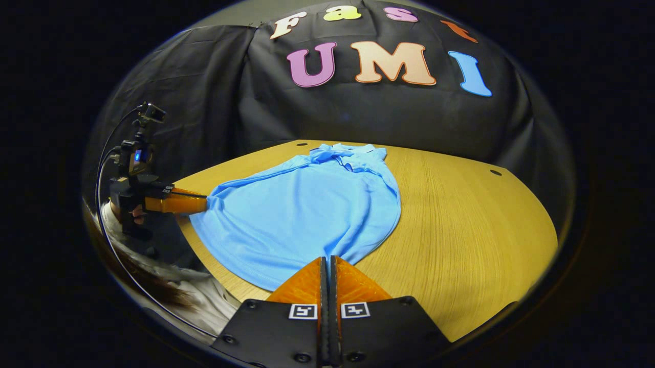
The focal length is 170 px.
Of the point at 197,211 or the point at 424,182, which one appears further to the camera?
the point at 424,182

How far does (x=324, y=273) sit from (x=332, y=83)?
847 millimetres

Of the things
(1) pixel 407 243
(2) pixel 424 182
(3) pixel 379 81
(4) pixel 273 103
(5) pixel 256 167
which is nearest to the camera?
(1) pixel 407 243

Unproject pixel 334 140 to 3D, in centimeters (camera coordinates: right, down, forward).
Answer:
(3.5, -27.9, 80.9)

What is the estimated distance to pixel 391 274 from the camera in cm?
14.2

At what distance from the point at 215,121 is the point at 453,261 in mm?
1148

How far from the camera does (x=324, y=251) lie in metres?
0.178

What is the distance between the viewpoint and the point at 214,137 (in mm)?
753

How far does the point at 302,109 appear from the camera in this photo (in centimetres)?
77.9

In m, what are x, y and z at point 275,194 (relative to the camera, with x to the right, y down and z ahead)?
(-0.102, 0.013, 0.306)

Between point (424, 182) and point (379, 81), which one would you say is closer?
point (424, 182)

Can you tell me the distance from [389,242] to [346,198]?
0.126m

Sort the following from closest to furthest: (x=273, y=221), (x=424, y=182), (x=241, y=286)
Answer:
(x=241, y=286) < (x=273, y=221) < (x=424, y=182)

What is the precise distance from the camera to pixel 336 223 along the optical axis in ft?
0.747

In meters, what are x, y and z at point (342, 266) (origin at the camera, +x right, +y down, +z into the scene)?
(0.012, 0.072, 0.119)

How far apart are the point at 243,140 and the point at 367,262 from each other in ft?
3.672

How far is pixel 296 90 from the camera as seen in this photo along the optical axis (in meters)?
0.726

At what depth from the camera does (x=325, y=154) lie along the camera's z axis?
45.8 centimetres

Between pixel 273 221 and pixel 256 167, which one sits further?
pixel 256 167

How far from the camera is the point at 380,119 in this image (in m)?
0.651

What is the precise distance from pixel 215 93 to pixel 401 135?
42.24 inches

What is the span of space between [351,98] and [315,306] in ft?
2.671

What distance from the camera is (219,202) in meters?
0.272
